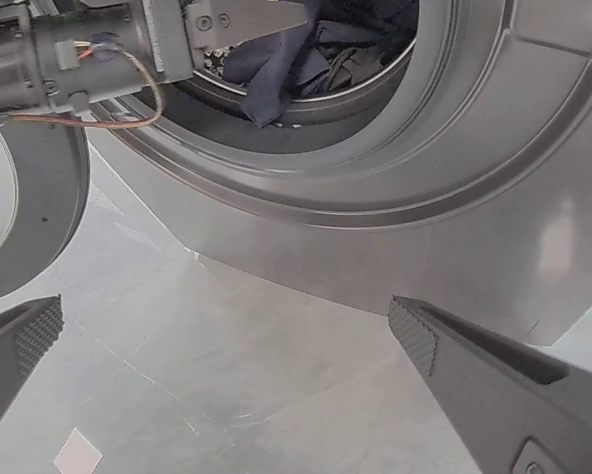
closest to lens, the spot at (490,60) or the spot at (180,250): spot at (490,60)
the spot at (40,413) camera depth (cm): 56
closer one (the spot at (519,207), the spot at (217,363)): spot at (519,207)
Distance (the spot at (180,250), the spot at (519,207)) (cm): 60
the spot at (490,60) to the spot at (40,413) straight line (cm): 82
